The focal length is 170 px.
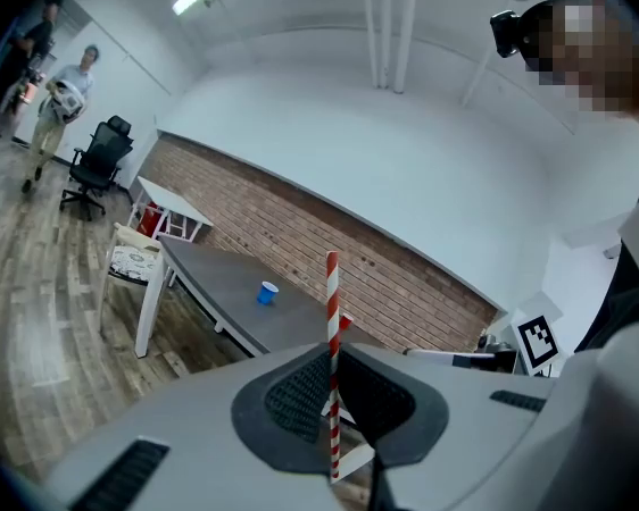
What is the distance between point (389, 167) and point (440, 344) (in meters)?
1.401

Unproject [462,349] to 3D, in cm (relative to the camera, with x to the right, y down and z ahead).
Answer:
(108.7, 72.8, 96.5)

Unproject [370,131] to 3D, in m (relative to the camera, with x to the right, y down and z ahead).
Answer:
(0.404, -1.050, 1.225)

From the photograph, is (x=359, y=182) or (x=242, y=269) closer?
(x=242, y=269)

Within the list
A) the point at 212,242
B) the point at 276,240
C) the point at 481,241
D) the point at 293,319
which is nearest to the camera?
the point at 293,319

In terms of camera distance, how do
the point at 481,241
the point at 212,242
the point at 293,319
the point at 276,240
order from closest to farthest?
1. the point at 293,319
2. the point at 481,241
3. the point at 276,240
4. the point at 212,242

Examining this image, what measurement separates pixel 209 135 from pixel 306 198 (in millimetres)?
1644

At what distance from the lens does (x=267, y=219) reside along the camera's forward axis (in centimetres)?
147.8

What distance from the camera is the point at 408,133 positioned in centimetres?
113.5

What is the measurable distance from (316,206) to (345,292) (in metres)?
0.730

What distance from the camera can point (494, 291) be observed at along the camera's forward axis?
865mm

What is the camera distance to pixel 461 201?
984mm

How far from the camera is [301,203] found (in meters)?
1.424

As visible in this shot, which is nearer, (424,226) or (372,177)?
(424,226)

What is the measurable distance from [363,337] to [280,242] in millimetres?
968

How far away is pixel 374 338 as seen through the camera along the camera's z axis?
1.116 metres

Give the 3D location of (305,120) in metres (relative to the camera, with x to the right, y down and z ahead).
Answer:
(-0.156, -1.280, 1.405)

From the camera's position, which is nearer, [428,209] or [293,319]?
[293,319]

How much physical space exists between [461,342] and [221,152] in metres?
3.092

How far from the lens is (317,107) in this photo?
4.594 ft

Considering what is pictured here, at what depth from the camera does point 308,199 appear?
1416mm

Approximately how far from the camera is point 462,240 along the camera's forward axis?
963 mm

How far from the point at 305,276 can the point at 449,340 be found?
1227 millimetres
